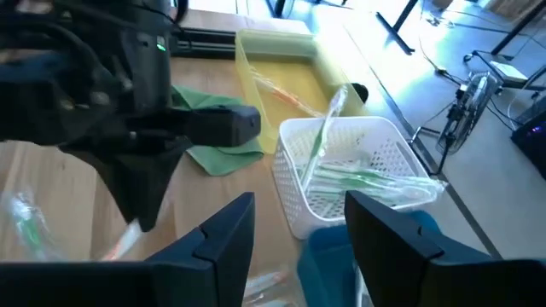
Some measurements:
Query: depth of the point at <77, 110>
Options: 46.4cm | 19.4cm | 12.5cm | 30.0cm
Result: 12.5cm
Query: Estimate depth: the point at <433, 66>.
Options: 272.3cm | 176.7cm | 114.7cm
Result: 272.3cm
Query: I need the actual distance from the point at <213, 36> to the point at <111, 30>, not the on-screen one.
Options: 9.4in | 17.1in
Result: 17.1in
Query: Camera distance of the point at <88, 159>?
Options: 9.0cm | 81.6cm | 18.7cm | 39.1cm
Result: 18.7cm
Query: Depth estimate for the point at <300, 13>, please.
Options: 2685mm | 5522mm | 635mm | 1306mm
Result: 2685mm
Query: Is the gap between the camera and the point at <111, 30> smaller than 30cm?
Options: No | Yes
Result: Yes
